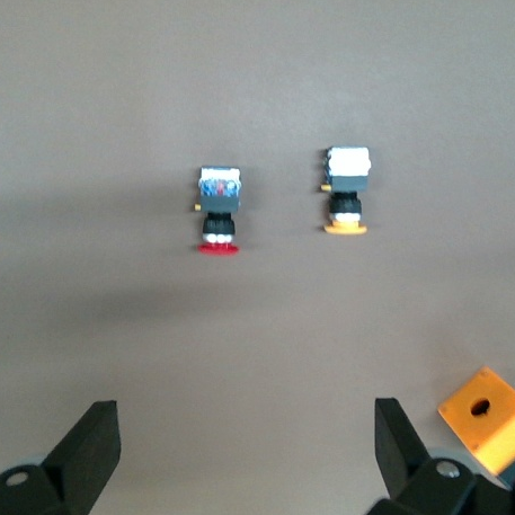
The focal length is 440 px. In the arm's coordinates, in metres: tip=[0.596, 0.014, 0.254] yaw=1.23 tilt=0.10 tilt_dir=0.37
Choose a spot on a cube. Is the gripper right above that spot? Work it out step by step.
Cube: pixel (496, 420)
Spot straight below the gripper: (243, 259)
Offset right in the picture ≈ 0.234 m
Offset up in the picture ≈ -0.151 m
Picture right, in the arm's axes = (cos(yaw), sin(yaw)) = (cos(1.23), sin(1.23)) = (0.334, 0.942)
Picture up, in the arm's axes = (-sin(yaw), cos(yaw)) = (-0.942, 0.334)
Move = offset right × picture right + offset up × picture up = 0.234 × (0.334, 0.942) + (-0.151) × (-0.942, 0.334) = (0.220, 0.170) m
Target = tip + move = (0.596, 0.014) + (0.220, 0.170) = (0.816, 0.184) m
Distance to move = √(0.220² + 0.170²) = 0.278 m
Lined up (within 0.02 m)? 0.278 ≥ 0.02, so no
